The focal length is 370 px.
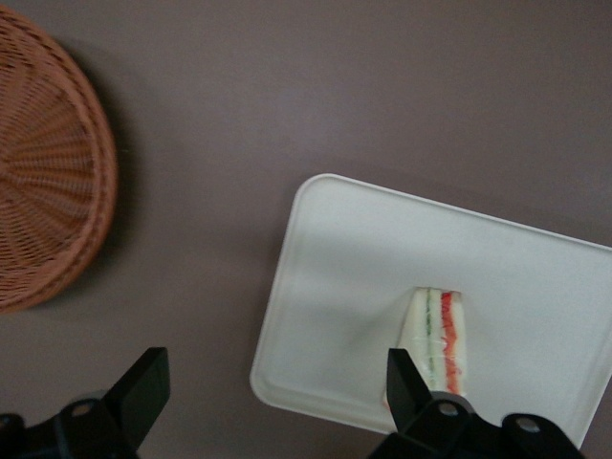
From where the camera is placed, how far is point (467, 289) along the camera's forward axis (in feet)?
1.29

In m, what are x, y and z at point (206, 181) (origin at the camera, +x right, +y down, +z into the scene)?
(-0.107, -0.055, 0.385)

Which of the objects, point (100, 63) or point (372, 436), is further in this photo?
point (372, 436)

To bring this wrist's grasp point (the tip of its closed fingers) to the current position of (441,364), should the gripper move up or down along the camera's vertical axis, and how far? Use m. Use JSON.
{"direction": "down", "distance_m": 0.068}

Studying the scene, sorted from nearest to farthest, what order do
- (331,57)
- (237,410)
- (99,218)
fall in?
(99,218) < (331,57) < (237,410)

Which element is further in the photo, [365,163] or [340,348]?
[340,348]

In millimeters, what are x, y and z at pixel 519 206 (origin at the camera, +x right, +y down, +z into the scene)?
(217, -29, 379)

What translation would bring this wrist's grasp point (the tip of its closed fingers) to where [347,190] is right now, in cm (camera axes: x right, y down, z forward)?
(5.2, -9.7, 21.7)

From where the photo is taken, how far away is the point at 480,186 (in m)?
0.38

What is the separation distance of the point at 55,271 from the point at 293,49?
0.31 metres

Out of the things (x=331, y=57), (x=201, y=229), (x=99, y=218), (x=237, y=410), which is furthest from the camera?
(x=237, y=410)

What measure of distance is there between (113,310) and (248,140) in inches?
9.47

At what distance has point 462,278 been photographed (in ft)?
1.29

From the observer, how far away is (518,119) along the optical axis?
36.5 centimetres

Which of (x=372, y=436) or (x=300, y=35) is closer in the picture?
(x=300, y=35)

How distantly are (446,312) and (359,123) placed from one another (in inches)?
8.26

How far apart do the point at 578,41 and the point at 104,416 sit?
1.523 ft

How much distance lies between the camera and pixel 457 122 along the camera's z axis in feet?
1.21

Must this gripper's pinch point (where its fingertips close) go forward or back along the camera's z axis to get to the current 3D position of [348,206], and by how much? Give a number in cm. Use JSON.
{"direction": "forward", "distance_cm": 22.0}

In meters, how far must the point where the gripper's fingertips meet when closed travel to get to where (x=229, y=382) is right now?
0.29

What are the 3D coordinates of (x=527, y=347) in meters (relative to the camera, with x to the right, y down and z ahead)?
(0.238, 0.123, 0.401)

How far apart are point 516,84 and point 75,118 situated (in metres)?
0.44

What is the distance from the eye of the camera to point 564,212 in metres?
0.38

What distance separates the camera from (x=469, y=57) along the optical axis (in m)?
0.36

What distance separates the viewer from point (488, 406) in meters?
0.41

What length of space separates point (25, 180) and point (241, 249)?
0.23 meters

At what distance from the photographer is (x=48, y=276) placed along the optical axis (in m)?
0.35
